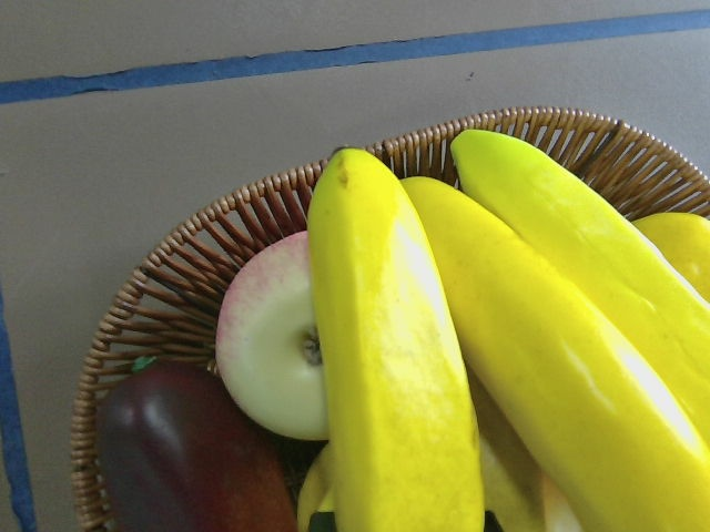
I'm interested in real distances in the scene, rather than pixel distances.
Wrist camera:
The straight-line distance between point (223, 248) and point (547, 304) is 0.13 m.
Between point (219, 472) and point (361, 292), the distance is 0.10 m.
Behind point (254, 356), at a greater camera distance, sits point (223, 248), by 0.05 m.
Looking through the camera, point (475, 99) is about 0.26 m away.
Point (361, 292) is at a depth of 0.13 m.
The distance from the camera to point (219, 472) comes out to 0.18 m.
